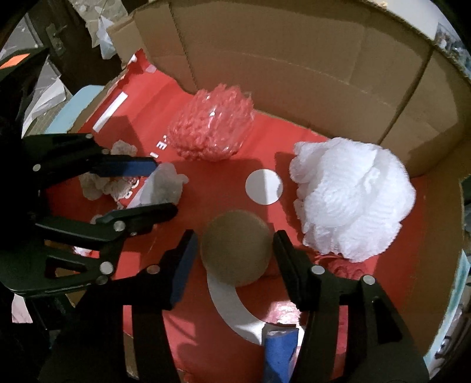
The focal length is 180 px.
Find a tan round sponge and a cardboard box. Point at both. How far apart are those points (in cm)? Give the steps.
Tan round sponge: at (236, 242), depth ≈ 12.3 cm
Cardboard box: at (342, 68), depth ≈ 9.2 cm
Difference in the image plane ≈ 14.6 cm
Depth difference = 12.3 − 9.2 = 3.1 cm
Distance = √(difference in the image plane² + depth difference²) = √(14.6² + 3.1²) = 14.9 cm
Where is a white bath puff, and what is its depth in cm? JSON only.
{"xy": [355, 190], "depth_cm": 8.2}
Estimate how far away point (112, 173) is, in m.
0.128
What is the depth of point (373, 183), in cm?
7.8
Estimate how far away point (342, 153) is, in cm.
8.2
